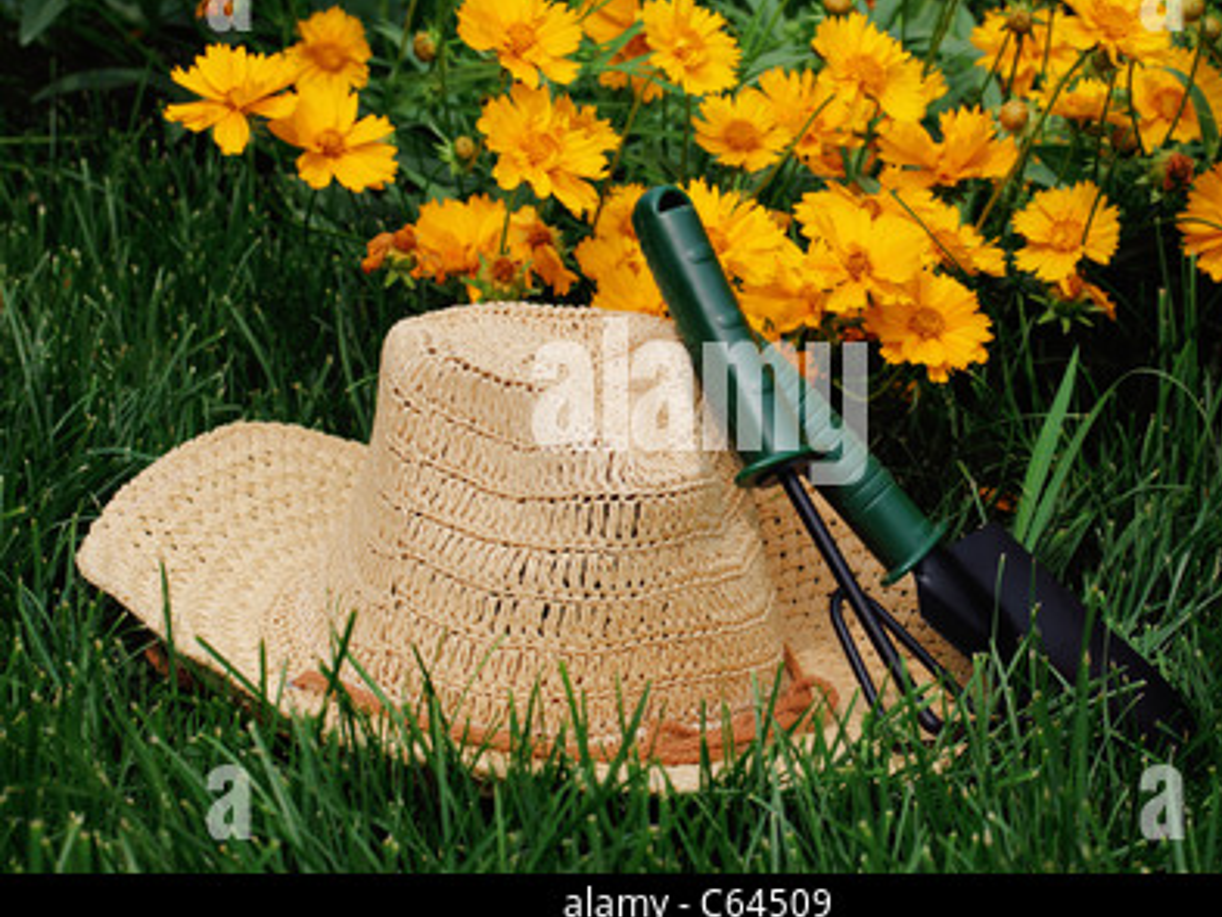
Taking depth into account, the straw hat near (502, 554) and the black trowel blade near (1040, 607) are 21.2 cm apart.
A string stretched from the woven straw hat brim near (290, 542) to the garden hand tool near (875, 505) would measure 26.2 cm.
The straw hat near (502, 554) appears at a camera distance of 99.1 cm.
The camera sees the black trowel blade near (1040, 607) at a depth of 103.0 cm.
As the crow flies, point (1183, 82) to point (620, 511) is 36.1 cm.
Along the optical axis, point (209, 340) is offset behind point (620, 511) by 25.9 cm.
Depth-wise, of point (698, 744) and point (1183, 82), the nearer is point (698, 744).
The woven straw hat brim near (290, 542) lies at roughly 111.9 cm from the camera.
